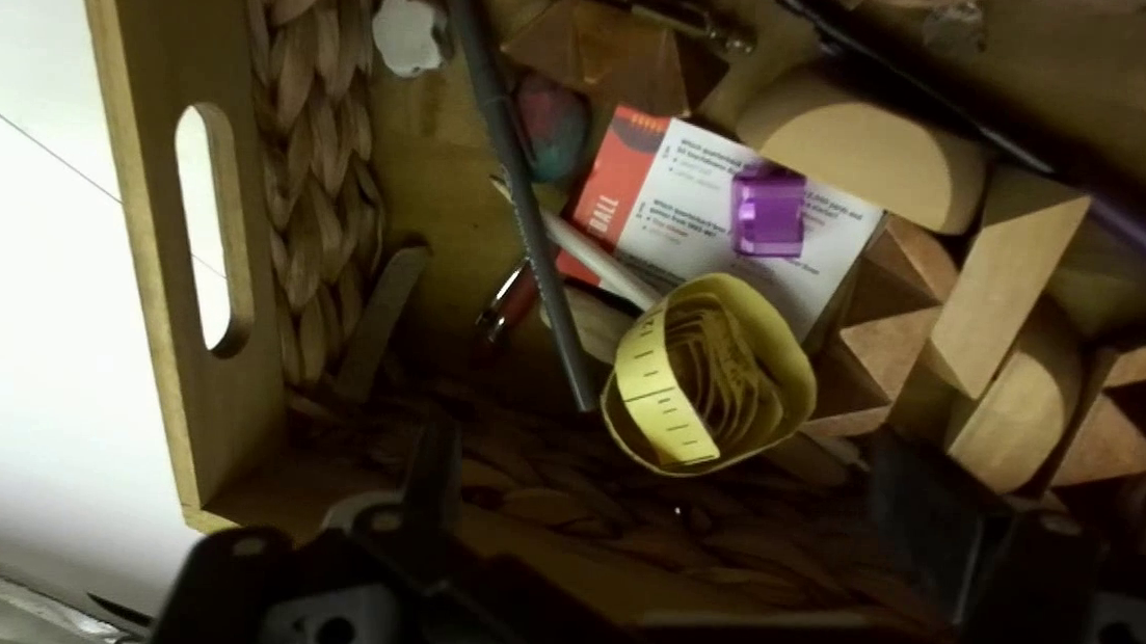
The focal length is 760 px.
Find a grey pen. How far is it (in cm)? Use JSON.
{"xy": [529, 218], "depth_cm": 25.3}
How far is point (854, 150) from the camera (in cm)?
20.9
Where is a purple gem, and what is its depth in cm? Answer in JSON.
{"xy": [769, 213], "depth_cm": 23.2}
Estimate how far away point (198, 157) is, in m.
0.336
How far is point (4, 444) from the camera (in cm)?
45.3
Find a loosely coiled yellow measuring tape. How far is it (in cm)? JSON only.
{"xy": [656, 388], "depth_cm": 22.9}
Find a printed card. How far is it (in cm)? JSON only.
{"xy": [678, 197], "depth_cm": 25.3}
